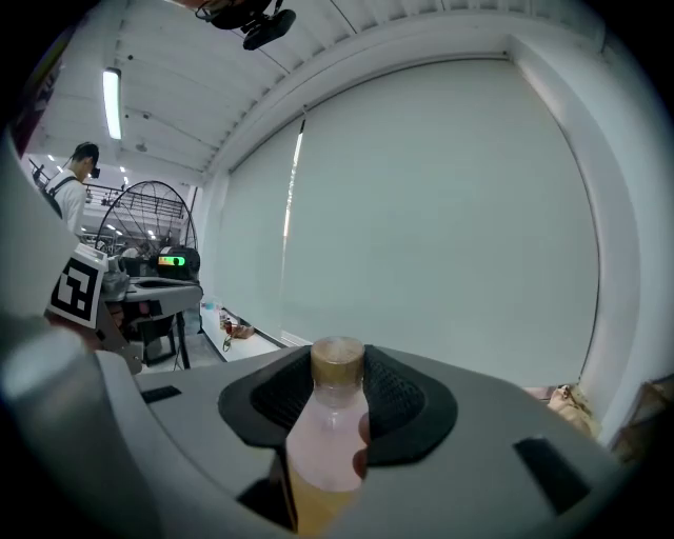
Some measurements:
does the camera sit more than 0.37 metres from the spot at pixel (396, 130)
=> yes
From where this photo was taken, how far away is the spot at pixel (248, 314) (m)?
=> 1.39 metres or so.
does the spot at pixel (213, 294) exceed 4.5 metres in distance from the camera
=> no
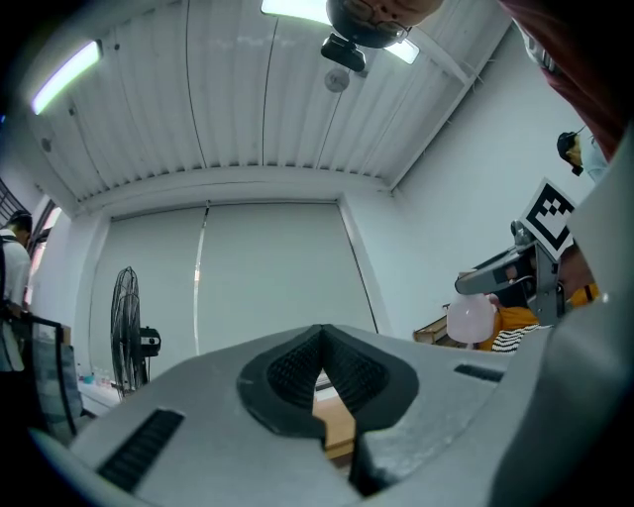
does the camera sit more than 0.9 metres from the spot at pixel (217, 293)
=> yes
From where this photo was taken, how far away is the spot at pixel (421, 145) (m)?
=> 1.64 metres or so.
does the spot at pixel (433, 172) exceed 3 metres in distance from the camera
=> no
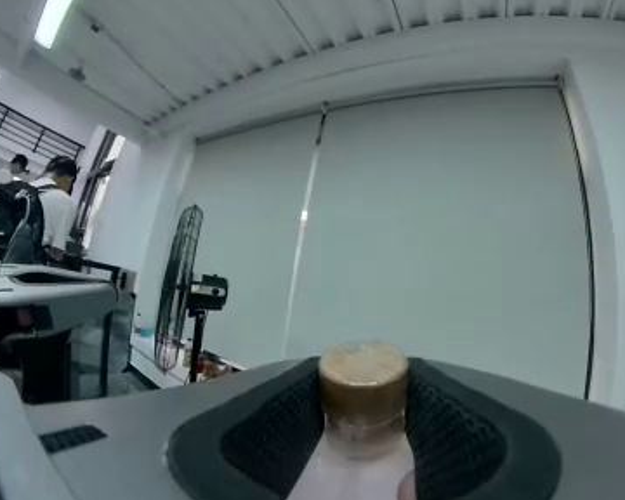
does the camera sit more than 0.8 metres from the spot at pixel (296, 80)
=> yes
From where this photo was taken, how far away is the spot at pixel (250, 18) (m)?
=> 1.57 metres or so.
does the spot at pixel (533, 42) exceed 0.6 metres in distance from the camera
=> yes
